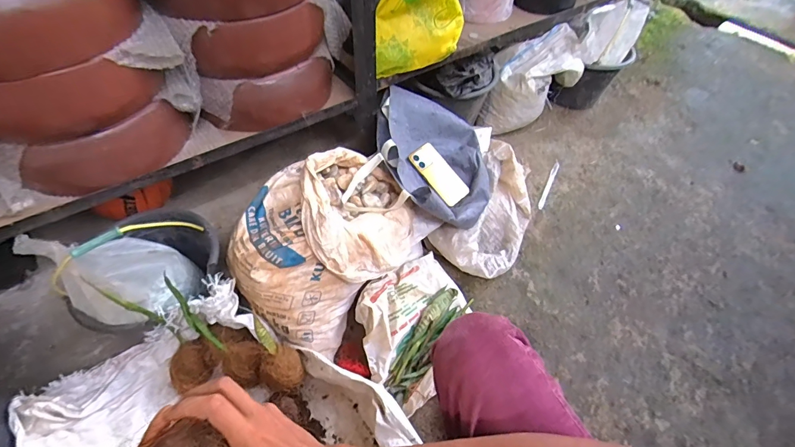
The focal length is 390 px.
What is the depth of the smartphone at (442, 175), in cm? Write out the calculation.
Edges: (417, 149), (461, 200)
True span parallel to the image plane ~ 17.3 cm
Span in pixels = sqrt((461 - 417)**2 + (200 - 149)**2) = 67 px
Depth = focal length * true span / span in pixels = 390 * 17.3 / 67 = 100.7 cm
